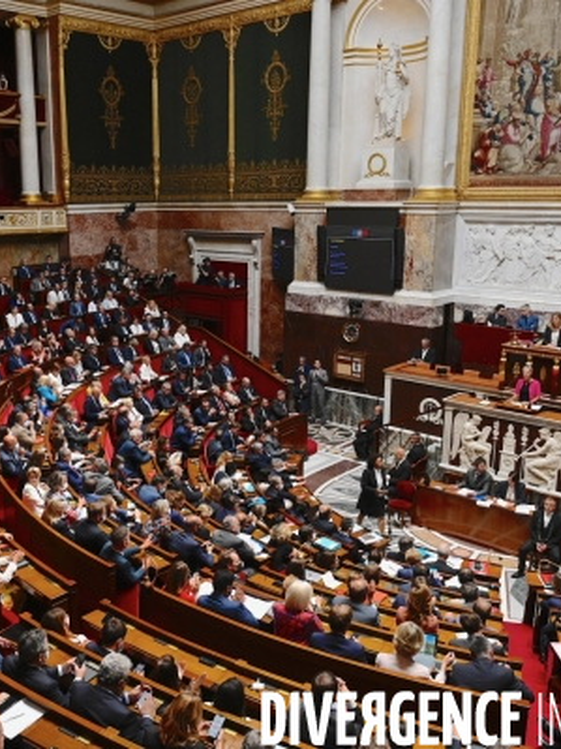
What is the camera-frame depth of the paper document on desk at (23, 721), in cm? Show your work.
Opposite edges: (4, 737), (42, 710)
Real span parallel to the image plane ≈ 22.5 cm
Span in the image = √((42 − 4)² + (737 − 710)²) = 47 px
Focal length ≈ 760 px
Distance from the camera = focal length × real span / span in the image = 760 × 22.5 / 47 = 363.8 cm
